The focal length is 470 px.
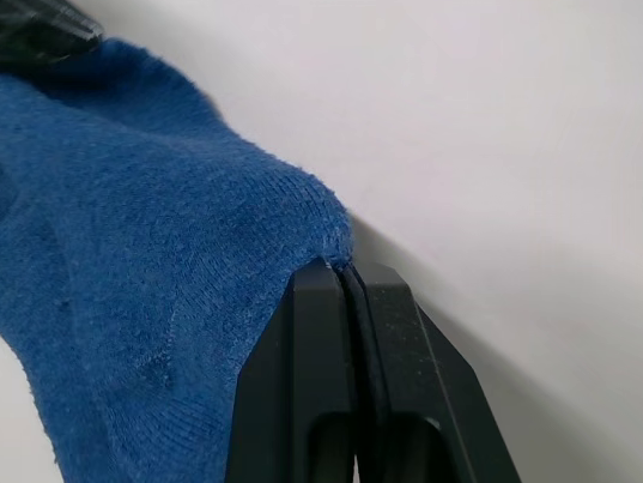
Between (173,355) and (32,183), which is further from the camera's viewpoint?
(32,183)

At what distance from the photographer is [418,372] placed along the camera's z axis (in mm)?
62

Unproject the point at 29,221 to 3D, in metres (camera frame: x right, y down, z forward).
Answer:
(-0.096, -0.007, 0.148)

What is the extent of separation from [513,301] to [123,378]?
104 millimetres

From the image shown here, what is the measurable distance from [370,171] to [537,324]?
64 mm

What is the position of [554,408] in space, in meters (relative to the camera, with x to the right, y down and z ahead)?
(0.057, 0.041, 0.119)

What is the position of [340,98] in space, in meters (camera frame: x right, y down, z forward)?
(0.007, -0.050, 0.164)

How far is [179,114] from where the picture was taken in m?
0.159

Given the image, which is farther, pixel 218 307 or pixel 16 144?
pixel 16 144

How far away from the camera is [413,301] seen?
73mm

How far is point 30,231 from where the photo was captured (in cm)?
14.7

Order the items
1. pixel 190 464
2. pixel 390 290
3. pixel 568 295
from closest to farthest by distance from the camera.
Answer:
pixel 390 290 → pixel 190 464 → pixel 568 295

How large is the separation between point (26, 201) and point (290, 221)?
0.100 metres

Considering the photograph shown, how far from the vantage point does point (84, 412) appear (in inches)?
4.86

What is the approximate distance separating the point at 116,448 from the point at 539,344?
0.361 feet

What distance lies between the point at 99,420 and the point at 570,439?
11.8cm

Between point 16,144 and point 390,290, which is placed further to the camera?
point 16,144

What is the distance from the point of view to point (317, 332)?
6.7 centimetres

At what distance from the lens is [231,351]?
10.3cm

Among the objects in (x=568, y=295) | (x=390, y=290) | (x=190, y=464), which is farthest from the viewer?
(x=568, y=295)

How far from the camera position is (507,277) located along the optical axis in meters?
0.132

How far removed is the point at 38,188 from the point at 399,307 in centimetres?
12.7

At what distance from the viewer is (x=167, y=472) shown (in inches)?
4.14
